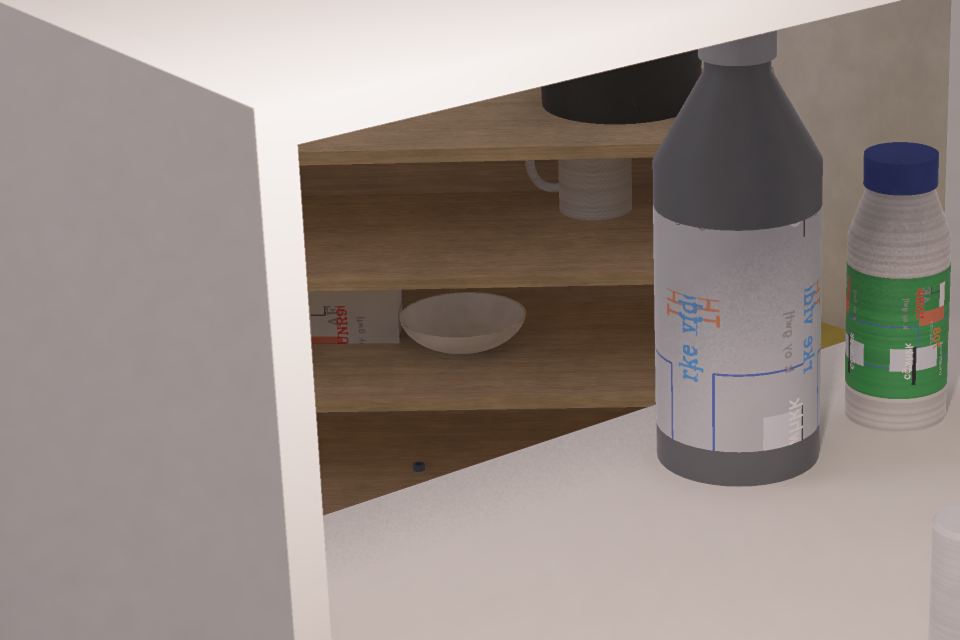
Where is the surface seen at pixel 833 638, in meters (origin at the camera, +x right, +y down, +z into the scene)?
(0.123, 0.111, 0.857)

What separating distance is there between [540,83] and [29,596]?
25.8cm

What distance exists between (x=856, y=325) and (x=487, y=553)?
7.57 inches

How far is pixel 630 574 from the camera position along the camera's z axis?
907mm

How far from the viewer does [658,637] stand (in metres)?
0.862

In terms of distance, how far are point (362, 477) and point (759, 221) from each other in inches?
69.46

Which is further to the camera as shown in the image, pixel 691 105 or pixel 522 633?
pixel 691 105

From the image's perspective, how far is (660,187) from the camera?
0.950 metres

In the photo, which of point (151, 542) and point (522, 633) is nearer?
point (151, 542)

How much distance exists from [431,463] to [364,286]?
29.2cm

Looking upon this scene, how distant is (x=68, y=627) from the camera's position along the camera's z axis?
738 mm

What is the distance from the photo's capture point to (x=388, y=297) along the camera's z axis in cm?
264.9

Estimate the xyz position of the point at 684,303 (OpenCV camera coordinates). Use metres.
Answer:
(0.079, -0.006, 0.954)

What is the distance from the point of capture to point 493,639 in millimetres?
866

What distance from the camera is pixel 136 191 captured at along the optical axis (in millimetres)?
625

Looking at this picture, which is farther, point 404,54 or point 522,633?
point 522,633

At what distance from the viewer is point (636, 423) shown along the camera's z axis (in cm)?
103.4

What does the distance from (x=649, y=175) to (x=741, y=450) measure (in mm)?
1750

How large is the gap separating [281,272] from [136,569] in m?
0.141

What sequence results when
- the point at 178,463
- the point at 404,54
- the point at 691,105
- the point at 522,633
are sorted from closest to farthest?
the point at 404,54 → the point at 178,463 → the point at 522,633 → the point at 691,105

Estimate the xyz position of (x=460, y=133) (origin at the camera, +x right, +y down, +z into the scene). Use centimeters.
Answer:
(-2.0, -18.7, 247.2)

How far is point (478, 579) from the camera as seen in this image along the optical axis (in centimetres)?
90.8

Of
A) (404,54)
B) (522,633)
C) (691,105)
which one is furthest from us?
(691,105)
